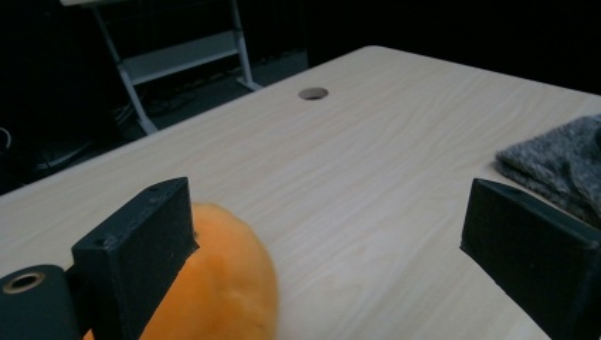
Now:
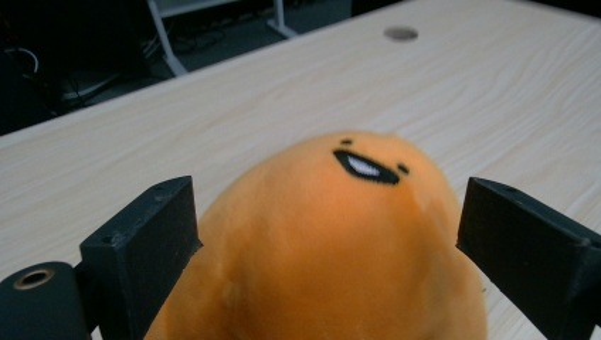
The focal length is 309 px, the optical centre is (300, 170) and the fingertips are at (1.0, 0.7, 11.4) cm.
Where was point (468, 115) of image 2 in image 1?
[354, 164]
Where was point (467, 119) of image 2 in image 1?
[352, 168]
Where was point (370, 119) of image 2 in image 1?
[270, 175]
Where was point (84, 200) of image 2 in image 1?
out of view
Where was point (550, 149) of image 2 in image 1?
[416, 189]
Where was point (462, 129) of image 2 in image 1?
[346, 178]
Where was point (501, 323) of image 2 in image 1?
out of view
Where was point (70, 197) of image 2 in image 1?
out of view
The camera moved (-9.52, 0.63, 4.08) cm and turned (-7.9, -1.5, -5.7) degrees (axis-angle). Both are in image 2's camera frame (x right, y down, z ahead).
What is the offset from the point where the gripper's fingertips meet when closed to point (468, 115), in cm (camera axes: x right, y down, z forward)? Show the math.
Same point in image 1: (354, 164)
Lens distortion: small
Without the rotation = (354, 164) rotated by (7.9, 1.5, 5.7) degrees = (366, 127)
Shift in x = 366 − 468 = -102 px
Pixels from centre = 366 − 300 = 66 px
Depth = (focal length × move right − pixels from centre × move ahead) ÷ shift = (309 × (-9.52) − 66 × 4.08) ÷ (-102) = (-2941.68 − 269.28) ÷ (-102) = -3210.96 ÷ (-102) = 31.5 cm
Right of the camera ≈ 17.3 cm
Down from the camera ≈ -5.6 cm
From the fingertips = (right, down, depth) − fingertips = (17.3, -5.6, 31.5) − (1.0, 0.7, 11.4) = (16.3, -6.3, 20.1) cm
If I closed now, would that point be between the fingertips? no
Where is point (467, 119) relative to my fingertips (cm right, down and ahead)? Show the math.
Same point in image 1: (352, 168)
Lens distortion: small
Without the rotation = (352, 168) rotated by (7.9, 1.5, 5.7) degrees = (363, 131)
Shift in x = 363 − 467 = -104 px
Pixels from centre = 363 − 300 = 63 px
Depth = (focal length × move right − pixels from centre × move ahead) ÷ shift = (309 × (-9.52) − 63 × 4.08) ÷ (-104) = (-2941.68 − 257.04) ÷ (-104) = -3198.72 ÷ (-104) = 30.8 cm
Right of the camera = (x − centre x) × depth ÷ focal length = (467 − 300) × 30.8 ÷ 309 = 16.6 cm
Down from the camera = (y − centre y) × depth ÷ focal length = (119 − 170) × 30.8 ÷ 309 = -5.1 cm
From the fingertips = (right, down, depth) − fingertips = (16.6, -5.1, 30.8) − (1.0, 0.7, 11.4) = (15.6, -5.8, 19.4) cm
If I closed now, would that point be between the fingertips? no
